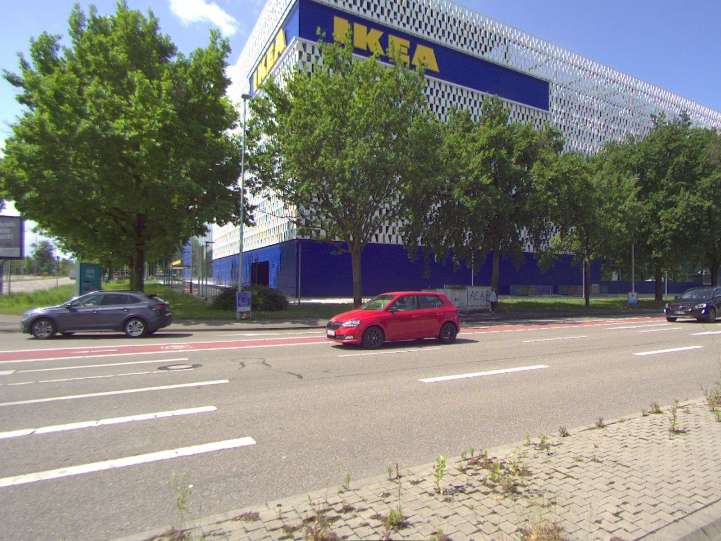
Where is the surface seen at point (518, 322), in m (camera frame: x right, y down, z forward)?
(6.66, 2.11, 18.23)

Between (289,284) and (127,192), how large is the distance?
727 inches

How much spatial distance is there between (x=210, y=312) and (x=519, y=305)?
19696 millimetres

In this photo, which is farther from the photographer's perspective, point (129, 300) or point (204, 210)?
point (204, 210)

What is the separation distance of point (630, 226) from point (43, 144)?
38548 mm

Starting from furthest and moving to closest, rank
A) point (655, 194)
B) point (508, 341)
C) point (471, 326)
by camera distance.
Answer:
1. point (655, 194)
2. point (471, 326)
3. point (508, 341)

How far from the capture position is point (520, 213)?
29.0 metres

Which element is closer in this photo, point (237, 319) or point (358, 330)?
point (358, 330)

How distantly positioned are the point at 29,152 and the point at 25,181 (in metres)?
2.41

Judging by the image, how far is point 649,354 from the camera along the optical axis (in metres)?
8.92

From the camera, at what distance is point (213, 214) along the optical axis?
21697mm

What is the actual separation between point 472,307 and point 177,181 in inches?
699

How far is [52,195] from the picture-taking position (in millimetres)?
21777

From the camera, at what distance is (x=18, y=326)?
16904 millimetres

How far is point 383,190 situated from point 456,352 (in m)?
17.4

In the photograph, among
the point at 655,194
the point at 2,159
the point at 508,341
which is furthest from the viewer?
the point at 655,194

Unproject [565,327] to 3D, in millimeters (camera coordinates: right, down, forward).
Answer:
(7539, 1992, 15825)

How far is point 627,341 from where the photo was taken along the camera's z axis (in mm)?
11417

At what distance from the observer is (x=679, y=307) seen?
20060 millimetres

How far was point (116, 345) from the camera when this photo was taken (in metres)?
11.8

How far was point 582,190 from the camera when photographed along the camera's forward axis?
82.9ft

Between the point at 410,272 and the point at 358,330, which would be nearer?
the point at 358,330

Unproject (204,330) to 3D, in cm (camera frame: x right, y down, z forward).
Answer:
(-558, 207, 1630)
